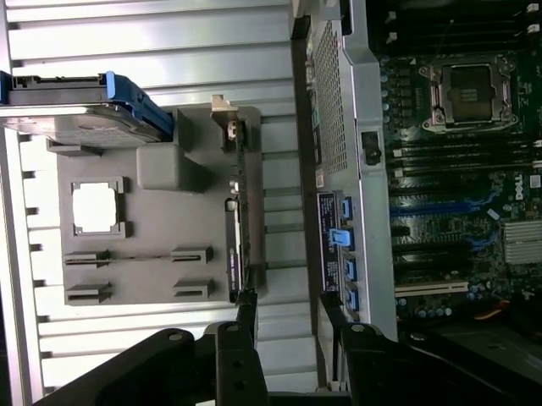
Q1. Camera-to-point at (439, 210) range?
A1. 34.5cm

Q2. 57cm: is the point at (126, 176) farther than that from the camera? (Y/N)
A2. N

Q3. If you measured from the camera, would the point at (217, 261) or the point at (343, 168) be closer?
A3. the point at (343, 168)

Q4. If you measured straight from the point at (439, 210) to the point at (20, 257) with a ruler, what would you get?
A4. 45.5cm

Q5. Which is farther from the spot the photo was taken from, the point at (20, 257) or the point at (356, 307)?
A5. the point at (20, 257)

